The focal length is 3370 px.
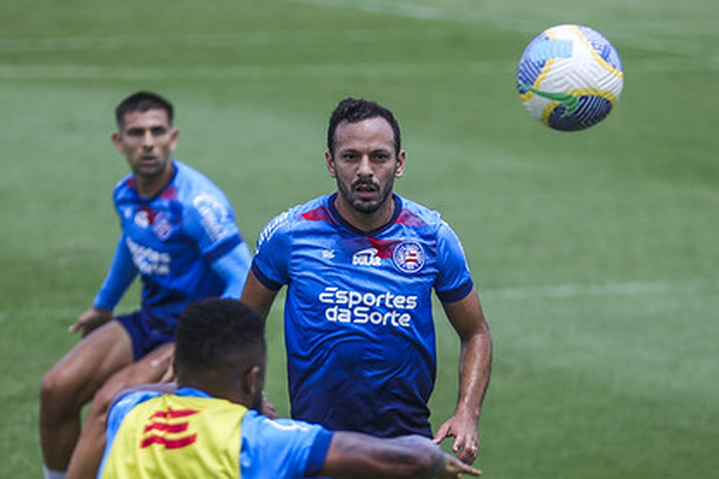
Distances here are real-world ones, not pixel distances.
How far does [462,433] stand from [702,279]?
43.0 feet

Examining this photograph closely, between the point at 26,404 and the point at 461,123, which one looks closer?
the point at 26,404

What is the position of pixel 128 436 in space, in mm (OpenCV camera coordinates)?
(-662, 566, 9650)

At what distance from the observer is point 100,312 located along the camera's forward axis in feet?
56.2

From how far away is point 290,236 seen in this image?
1249 centimetres

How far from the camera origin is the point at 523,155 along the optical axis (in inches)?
1241

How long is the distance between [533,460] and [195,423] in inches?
366

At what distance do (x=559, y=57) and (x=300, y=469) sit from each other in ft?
17.9

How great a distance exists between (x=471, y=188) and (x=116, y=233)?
3923 mm

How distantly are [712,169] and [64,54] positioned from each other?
429 inches

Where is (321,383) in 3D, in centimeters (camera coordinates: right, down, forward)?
(-14, 53, 1239)

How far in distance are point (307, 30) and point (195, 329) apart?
3249 cm

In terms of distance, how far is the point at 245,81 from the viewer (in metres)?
36.8

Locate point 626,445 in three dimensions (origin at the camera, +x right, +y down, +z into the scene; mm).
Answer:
(1525, 1176, 19219)

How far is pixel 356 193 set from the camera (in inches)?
478

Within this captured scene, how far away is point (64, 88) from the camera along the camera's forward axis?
36.0 meters

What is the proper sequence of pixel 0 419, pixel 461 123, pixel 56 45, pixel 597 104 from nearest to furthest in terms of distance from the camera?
pixel 597 104 < pixel 0 419 < pixel 461 123 < pixel 56 45

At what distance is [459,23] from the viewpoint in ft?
142

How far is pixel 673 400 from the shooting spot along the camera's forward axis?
20.6m

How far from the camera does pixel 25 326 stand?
73.8 ft

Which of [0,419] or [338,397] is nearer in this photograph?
[338,397]

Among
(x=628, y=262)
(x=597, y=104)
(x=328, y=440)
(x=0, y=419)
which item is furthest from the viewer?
(x=628, y=262)

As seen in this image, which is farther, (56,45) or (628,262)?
(56,45)
